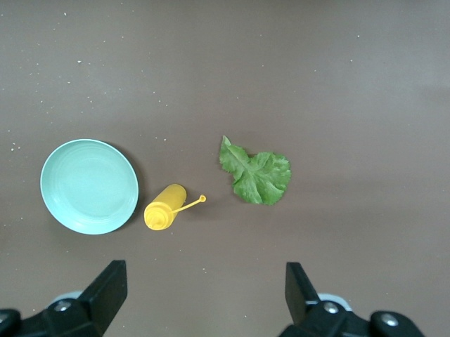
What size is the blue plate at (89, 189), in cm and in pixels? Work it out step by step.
True size ≈ 19.5 cm
Opposite edges: (41, 186), (138, 186)
Size in the image = 138 − 41 = 97 px
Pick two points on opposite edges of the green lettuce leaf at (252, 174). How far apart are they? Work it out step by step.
True size ≈ 14.2 cm
Opposite edges: (221, 164), (286, 185)
Size in the image = √((286 − 221)² + (185 − 164)²) = 68 px
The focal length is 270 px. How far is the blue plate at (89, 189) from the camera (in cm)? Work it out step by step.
Depth = focal length × true size ÷ size in the image = 270 × 19.5 ÷ 97 = 54.3 cm
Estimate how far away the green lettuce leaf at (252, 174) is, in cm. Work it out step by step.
Depth = focal length × true size ÷ size in the image = 270 × 14.2 ÷ 68 = 56.4 cm
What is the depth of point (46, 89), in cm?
53.8
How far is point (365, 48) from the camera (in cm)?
52.4
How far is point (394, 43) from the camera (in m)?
0.523
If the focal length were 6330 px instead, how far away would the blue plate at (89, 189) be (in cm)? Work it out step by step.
Depth = focal length × true size ÷ size in the image = 6330 × 19.5 ÷ 97 = 1272.5 cm
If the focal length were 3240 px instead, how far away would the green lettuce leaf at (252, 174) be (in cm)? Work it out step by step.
Depth = focal length × true size ÷ size in the image = 3240 × 14.2 ÷ 68 = 676.6 cm
